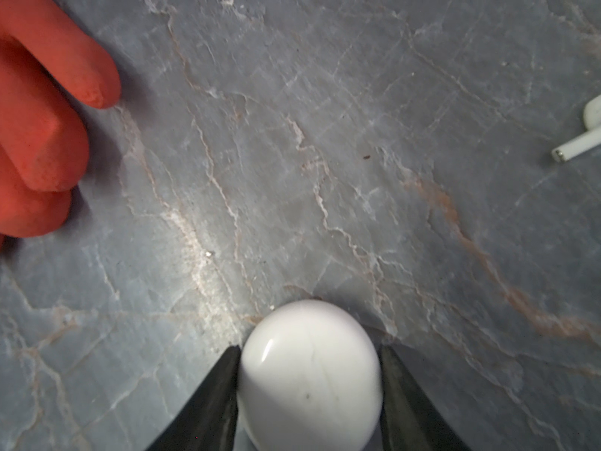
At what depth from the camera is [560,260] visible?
0.098 meters

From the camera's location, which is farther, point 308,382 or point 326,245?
point 326,245

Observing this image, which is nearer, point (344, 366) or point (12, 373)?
point (344, 366)

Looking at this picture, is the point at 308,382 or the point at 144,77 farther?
the point at 144,77

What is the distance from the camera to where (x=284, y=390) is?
0.080m

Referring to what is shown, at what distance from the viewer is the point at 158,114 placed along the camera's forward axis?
0.379ft

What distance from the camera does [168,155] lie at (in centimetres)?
11.3

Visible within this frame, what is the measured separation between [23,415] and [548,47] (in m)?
0.264

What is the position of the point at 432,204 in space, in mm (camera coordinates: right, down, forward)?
(55, -8, 103)

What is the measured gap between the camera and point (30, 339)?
0.361ft

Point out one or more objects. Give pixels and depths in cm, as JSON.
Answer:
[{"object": "orange glove", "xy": [12, 129], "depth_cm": 9.7}, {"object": "round white charging case", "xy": [308, 375], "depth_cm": 8.1}]

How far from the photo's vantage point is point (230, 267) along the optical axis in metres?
0.107

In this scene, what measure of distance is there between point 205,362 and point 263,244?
4.9 cm

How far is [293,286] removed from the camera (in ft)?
0.342

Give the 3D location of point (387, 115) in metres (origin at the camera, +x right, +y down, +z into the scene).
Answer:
(0.038, -0.045, 0.108)

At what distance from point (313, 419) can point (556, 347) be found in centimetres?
9.5

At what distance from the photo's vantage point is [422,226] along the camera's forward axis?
10.3cm

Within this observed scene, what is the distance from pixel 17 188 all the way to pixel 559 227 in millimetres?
211
